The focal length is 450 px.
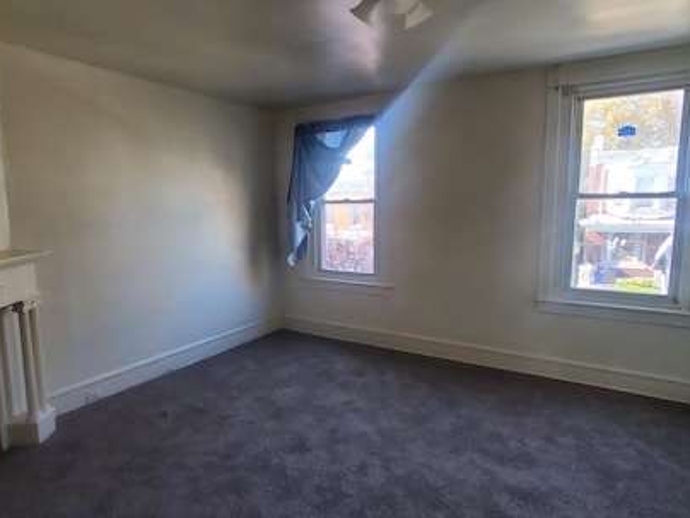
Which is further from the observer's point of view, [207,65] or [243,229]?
[243,229]

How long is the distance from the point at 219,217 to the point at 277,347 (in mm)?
1259

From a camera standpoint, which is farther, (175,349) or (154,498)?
(175,349)

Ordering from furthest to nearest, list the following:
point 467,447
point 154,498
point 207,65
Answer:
point 207,65, point 467,447, point 154,498

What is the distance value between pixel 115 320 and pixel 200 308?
0.75m

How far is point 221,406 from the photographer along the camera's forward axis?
2.92m

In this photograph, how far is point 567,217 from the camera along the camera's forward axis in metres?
3.15

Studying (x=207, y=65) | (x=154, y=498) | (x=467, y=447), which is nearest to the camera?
(x=154, y=498)

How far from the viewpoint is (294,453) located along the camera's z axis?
2366 millimetres

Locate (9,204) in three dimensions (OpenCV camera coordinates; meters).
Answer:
(-1.89, -0.31, 2.50)

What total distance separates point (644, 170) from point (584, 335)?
117 centimetres

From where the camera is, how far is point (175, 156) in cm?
341

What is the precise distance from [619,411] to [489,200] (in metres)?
1.62

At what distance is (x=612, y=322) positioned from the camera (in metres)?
3.09

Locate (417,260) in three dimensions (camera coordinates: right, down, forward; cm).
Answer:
(61, 1, 379)

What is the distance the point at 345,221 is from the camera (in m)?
4.21

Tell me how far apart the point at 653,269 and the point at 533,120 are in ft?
4.14

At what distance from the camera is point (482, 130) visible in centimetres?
336

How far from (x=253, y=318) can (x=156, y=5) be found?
9.39ft

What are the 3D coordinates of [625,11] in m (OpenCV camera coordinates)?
(1.37, -1.21, 2.21)

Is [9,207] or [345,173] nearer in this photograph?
[9,207]

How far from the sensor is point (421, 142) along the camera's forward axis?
3631 mm

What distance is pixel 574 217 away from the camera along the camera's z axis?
124 inches
